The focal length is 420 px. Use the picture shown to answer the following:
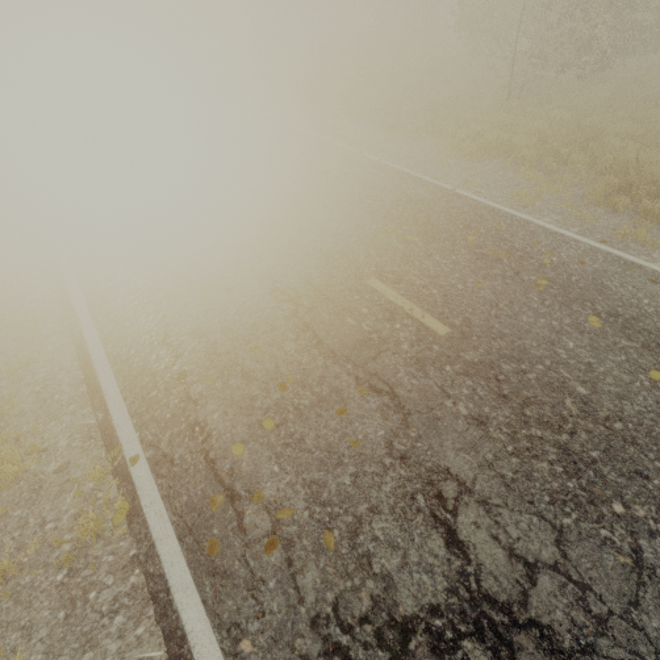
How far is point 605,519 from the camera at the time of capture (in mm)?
3508

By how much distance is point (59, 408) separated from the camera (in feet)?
16.7

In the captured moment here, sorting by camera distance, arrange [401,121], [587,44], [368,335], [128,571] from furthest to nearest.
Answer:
[587,44] → [401,121] → [368,335] → [128,571]

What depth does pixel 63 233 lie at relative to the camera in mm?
8186

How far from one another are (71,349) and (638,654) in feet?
21.3

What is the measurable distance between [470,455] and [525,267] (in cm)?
350

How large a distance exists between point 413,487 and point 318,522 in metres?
0.88

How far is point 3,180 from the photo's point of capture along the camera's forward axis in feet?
36.4

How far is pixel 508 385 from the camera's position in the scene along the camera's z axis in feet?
15.0

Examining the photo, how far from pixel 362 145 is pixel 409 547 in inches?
425

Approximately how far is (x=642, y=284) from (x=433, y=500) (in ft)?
15.2

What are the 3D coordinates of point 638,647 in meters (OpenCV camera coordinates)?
(2.03, 2.08, 2.93)

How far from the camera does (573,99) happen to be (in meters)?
12.9

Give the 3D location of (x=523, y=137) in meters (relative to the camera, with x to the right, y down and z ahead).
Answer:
(4.76, -4.74, 9.86)

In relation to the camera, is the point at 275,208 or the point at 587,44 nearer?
the point at 275,208

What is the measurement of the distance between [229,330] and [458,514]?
11.3ft

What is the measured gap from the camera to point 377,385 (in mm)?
4702

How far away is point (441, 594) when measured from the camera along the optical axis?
10.7 feet

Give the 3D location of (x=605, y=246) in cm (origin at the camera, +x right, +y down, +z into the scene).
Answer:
(452, -138, 671)

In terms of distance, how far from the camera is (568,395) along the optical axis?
443 centimetres

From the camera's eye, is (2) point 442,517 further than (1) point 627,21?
No

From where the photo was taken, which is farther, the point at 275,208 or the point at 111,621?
the point at 275,208

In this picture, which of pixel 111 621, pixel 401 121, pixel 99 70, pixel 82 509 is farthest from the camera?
pixel 99 70
